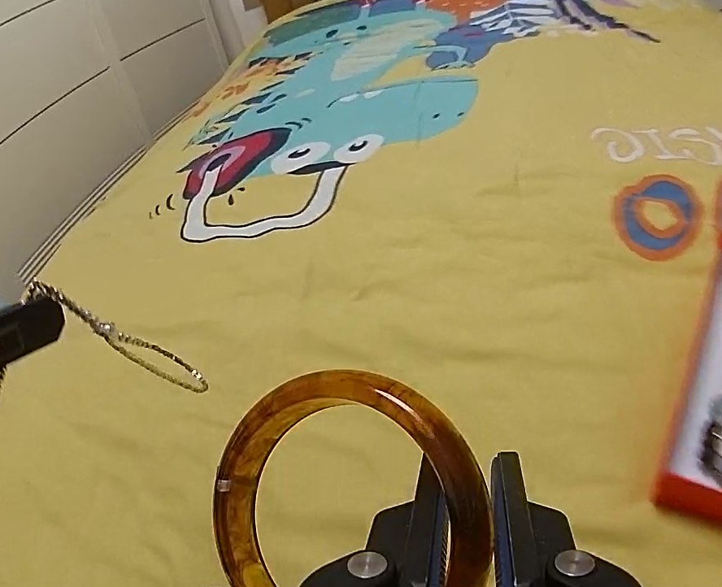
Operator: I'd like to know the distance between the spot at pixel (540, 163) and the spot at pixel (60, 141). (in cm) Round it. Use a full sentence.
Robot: Going straight from the spot at pixel (540, 163) to the spot at pixel (60, 141) covers 131 centimetres.
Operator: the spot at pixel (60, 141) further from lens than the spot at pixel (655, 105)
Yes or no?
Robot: yes
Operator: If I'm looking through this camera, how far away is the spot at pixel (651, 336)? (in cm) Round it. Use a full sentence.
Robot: In this image, the depth of the spot at pixel (651, 336) is roughly 29 centimetres.
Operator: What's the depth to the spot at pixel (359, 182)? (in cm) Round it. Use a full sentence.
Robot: In this image, the depth of the spot at pixel (359, 182) is roughly 55 centimetres.
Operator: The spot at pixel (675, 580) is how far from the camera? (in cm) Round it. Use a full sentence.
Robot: Looking through the camera, the spot at pixel (675, 580) is about 18 centimetres away.
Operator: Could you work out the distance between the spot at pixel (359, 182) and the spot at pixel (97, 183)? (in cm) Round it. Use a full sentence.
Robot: The distance of the spot at pixel (359, 182) from the spot at pixel (97, 183) is about 116 centimetres.
